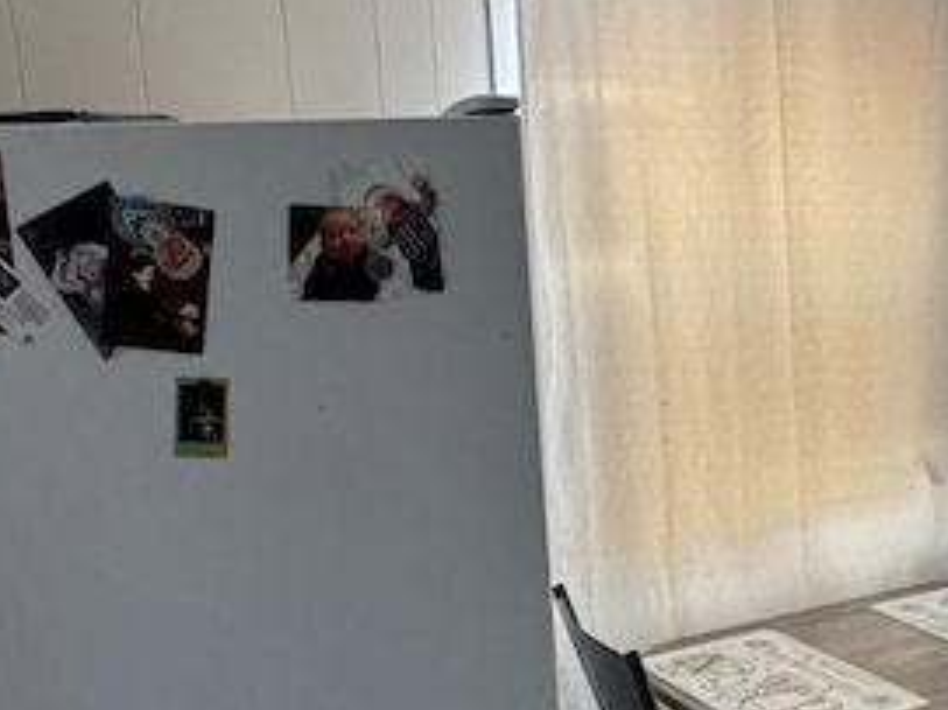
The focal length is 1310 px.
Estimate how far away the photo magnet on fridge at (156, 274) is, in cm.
132.9
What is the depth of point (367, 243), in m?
1.415
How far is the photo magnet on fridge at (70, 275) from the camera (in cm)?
129.6
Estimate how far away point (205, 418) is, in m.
1.367
